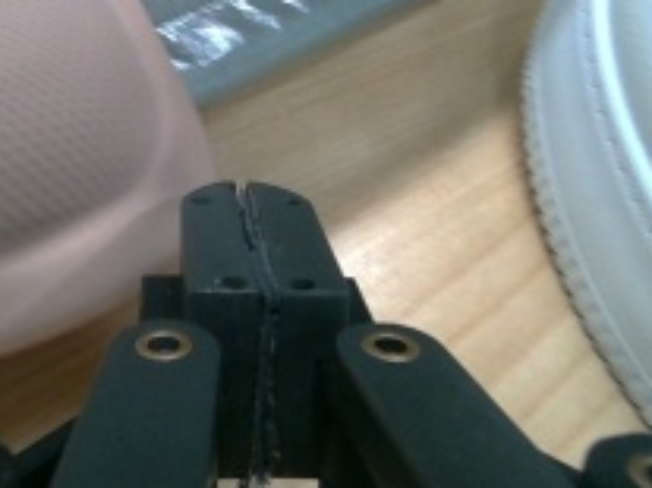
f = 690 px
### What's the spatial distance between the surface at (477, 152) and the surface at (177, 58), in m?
0.080 m

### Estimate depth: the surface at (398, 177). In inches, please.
6.8 in

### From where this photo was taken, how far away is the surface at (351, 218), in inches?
6.3 in

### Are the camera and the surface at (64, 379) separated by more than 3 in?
Yes

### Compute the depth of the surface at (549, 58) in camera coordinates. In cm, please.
18.4 cm

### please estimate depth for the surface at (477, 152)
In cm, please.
18.5 cm

